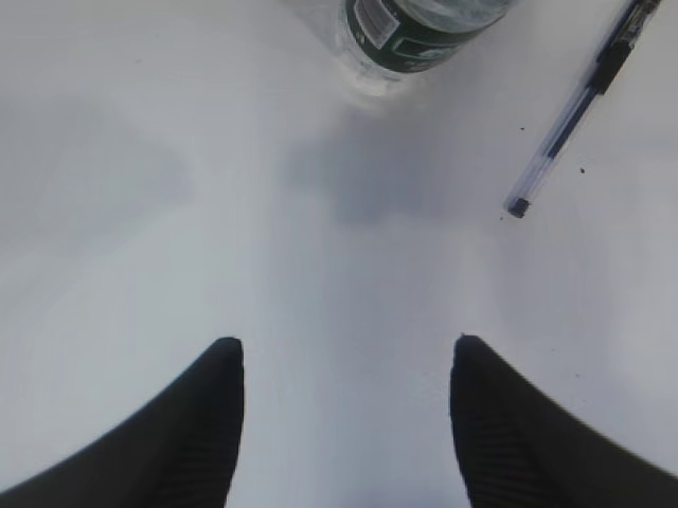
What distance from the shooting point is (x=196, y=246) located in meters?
0.260

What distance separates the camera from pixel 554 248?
0.296m

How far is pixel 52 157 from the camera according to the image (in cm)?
24.7

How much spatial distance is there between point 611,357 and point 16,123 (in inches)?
13.24

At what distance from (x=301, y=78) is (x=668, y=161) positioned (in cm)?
21.9

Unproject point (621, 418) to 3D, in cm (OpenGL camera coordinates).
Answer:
(16.5, -10.6, -30.7)

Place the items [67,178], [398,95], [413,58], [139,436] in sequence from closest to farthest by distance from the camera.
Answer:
[139,436] → [413,58] → [67,178] → [398,95]

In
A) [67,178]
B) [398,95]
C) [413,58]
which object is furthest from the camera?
[398,95]

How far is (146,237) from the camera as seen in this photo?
256 millimetres

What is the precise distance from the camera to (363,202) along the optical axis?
27.5cm

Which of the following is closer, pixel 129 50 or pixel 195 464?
pixel 195 464

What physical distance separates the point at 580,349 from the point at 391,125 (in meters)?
0.168

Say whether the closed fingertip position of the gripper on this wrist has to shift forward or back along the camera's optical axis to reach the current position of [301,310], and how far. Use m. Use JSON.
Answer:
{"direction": "forward", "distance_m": 0.150}

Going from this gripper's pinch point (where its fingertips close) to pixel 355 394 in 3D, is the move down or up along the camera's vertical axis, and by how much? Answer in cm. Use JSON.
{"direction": "down", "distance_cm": 5.2}

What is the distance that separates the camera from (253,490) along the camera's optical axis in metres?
0.269

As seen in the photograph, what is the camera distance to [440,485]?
0.287m

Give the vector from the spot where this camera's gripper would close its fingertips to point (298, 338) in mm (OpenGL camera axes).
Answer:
(-24, -21, -150)

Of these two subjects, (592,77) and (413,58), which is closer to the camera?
(413,58)

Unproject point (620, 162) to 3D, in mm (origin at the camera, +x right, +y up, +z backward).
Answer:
(161, 43, -301)

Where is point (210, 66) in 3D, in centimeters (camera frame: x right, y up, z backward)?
(-6.4, 8.4, -25.9)

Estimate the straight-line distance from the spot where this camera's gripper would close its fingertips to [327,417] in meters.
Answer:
0.167

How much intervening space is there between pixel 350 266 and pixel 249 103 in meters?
0.098

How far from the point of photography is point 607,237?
30.2 cm

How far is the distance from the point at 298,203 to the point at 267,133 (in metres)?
0.039

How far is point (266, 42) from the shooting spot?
0.863 ft

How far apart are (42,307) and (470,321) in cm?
21.7
